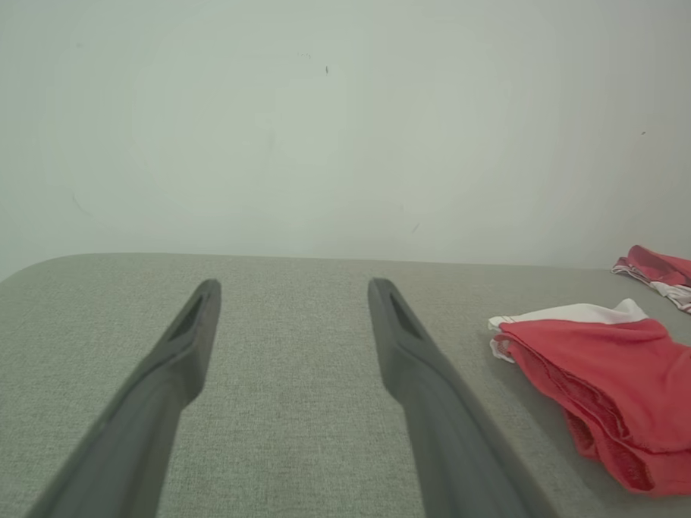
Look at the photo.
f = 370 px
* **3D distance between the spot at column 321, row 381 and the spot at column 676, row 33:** 83 cm.
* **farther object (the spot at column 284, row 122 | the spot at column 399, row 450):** The spot at column 284, row 122.
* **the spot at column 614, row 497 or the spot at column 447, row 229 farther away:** The spot at column 447, row 229.
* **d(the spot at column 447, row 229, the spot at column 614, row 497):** 53 cm.
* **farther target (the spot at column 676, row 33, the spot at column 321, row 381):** The spot at column 676, row 33.
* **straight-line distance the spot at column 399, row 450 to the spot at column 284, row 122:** 52 cm.
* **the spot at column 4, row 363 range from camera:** 25 cm.
